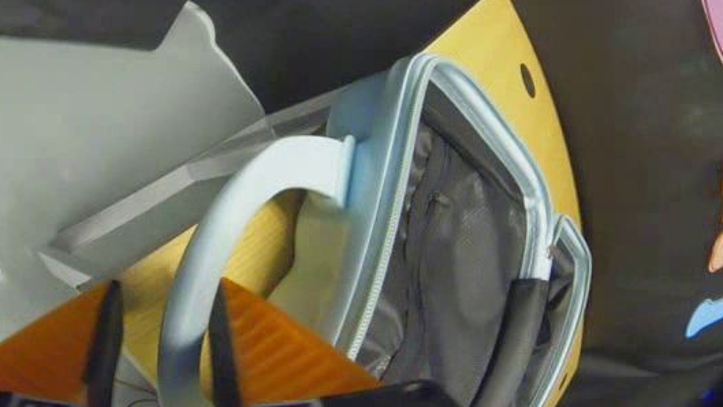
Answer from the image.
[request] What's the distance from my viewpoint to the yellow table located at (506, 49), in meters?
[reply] 0.549 m
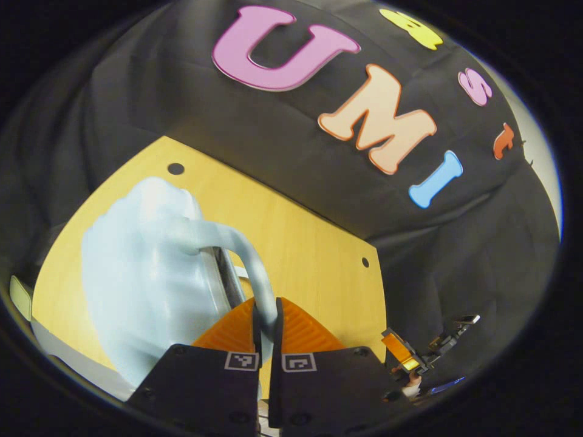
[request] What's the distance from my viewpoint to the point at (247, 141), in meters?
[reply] 0.524 m
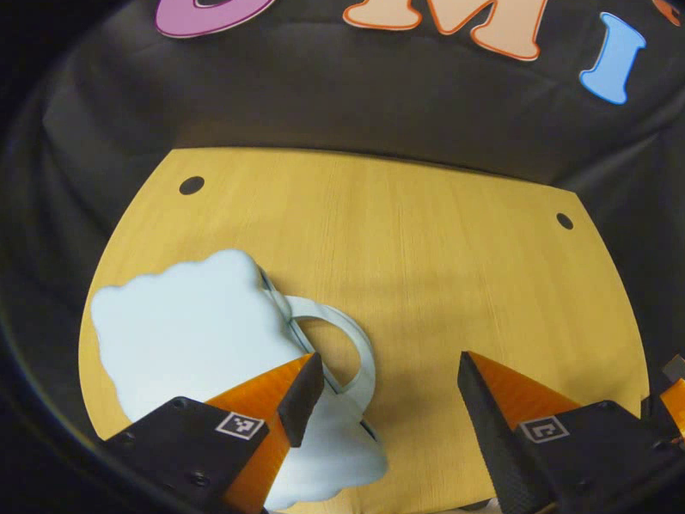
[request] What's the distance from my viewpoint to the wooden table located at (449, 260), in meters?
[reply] 0.412 m
